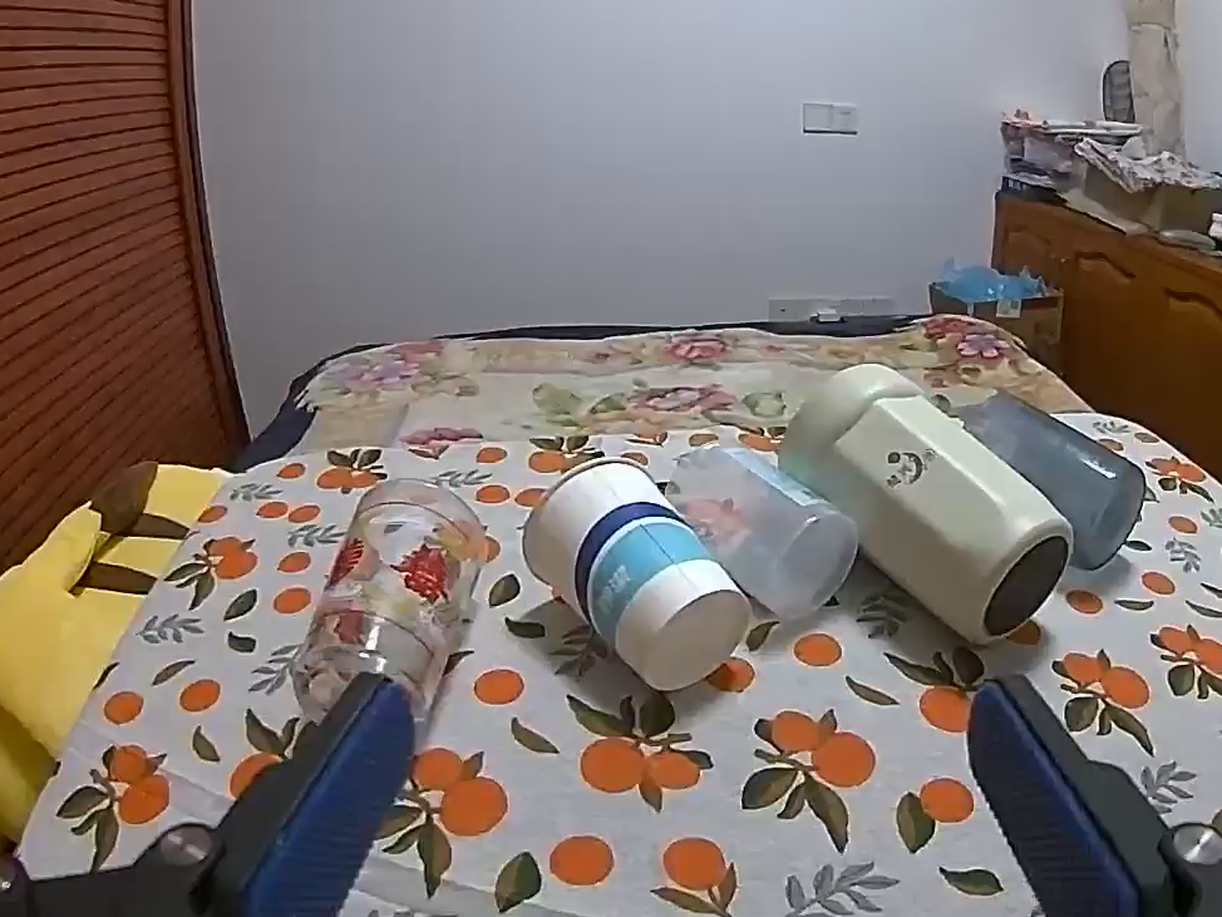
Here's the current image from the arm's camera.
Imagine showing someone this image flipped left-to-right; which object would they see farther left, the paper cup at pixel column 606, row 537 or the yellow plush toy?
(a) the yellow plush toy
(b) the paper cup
b
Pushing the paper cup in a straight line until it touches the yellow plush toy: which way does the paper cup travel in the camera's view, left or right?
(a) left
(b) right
a
